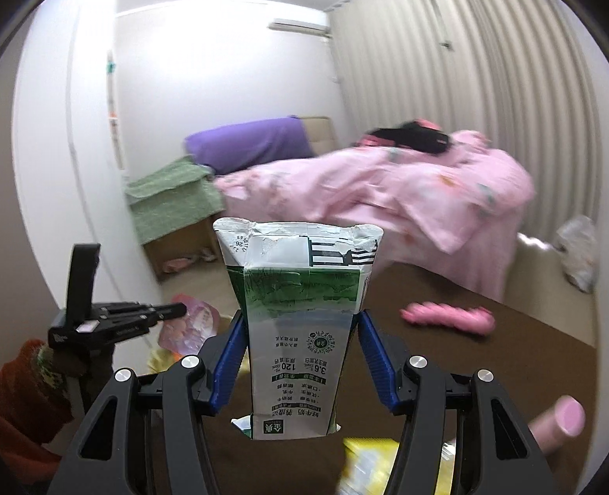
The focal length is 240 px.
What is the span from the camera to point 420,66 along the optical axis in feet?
5.30

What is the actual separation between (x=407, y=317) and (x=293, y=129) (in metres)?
2.26

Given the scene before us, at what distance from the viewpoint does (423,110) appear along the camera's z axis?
1846mm

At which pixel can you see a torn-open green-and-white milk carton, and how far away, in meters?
[299,328], 0.108 meters

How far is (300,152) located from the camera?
87.54 inches

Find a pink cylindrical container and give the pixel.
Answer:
(556, 426)

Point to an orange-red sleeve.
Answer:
(22, 387)

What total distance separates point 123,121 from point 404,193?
2.23 meters

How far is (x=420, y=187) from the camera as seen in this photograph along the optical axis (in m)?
0.45

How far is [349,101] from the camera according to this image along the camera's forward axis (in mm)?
2517

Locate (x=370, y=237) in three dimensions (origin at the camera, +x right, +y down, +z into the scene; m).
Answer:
(0.032, -0.005, 0.115)

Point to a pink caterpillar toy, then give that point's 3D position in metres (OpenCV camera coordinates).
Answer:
(447, 317), at (0.218, 0.104, 0.309)

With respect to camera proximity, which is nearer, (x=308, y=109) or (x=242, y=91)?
(x=242, y=91)

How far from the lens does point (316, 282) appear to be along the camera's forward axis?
0.10 meters

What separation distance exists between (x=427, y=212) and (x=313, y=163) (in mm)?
447

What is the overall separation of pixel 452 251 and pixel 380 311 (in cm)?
19.0

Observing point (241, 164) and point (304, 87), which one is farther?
point (304, 87)

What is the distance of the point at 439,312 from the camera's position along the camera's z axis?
1.043ft

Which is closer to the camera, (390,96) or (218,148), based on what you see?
(218,148)

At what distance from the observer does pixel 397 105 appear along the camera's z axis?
205.4cm

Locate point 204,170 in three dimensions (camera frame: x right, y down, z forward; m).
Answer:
(-0.728, -0.568, 1.598)
